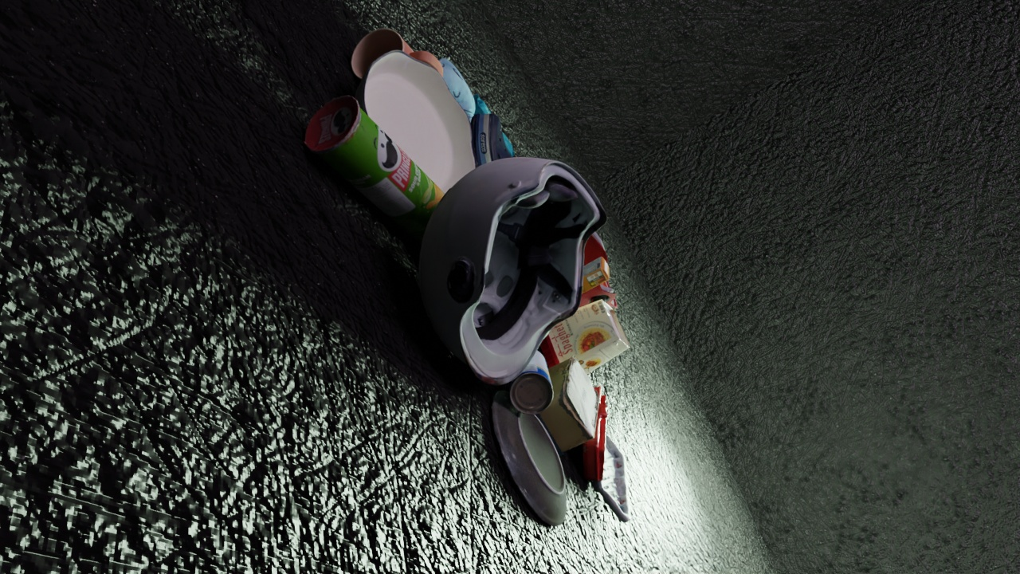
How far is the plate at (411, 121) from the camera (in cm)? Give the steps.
Edge pixels: (372, 63), (474, 168)
Actual size parallel to the image plane ≈ 19.3 cm
Size in the image = sqrt((474 - 372)^2 + (168 - 63)^2) = 146 px
Focal length ≈ 730 px
Depth = focal length * actual size / size in the image = 730 * 19.3 / 146 = 96.5 cm
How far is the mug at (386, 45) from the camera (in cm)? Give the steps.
Edge pixels: (351, 65), (440, 61)
Actual size parallel to the image plane ≈ 12.8 cm
Size in the image = sqrt((440 - 351)^2 + (65 - 61)^2) = 89 px
Depth = focal length * actual size / size in the image = 730 * 12.8 / 89 = 105.0 cm
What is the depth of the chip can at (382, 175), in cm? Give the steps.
Edge pixels: (317, 110), (433, 210)
Actual size parallel to the image plane ≈ 17.7 cm
Size in the image = sqrt((433 - 317)^2 + (210 - 110)^2) = 153 px
Depth = focal length * actual size / size in the image = 730 * 17.7 / 153 = 84.5 cm
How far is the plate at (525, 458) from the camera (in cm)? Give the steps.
Edge pixels: (498, 391), (563, 521)
Actual size parallel to the image plane ≈ 18.0 cm
Size in the image = sqrt((563 - 498)^2 + (521 - 391)^2) = 145 px
Depth = focal length * actual size / size in the image = 730 * 18.0 / 145 = 90.6 cm
